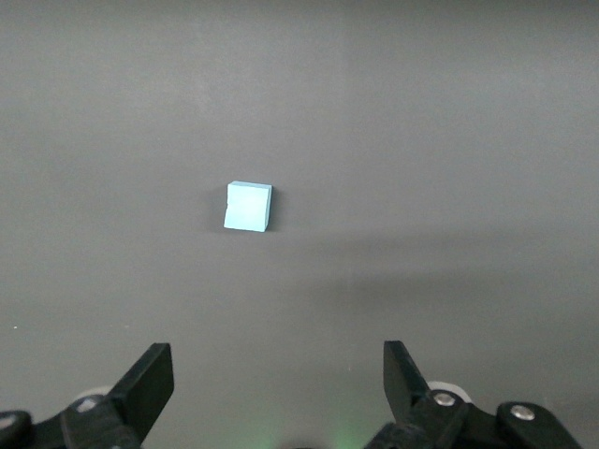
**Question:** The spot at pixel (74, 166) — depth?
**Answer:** Roughly 55.0 centimetres.

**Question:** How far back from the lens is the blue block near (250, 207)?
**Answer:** Depth: 51.2 centimetres.

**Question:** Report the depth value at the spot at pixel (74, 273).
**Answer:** Maybe 58.6 centimetres.

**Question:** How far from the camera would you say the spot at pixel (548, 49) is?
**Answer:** About 52.2 centimetres.

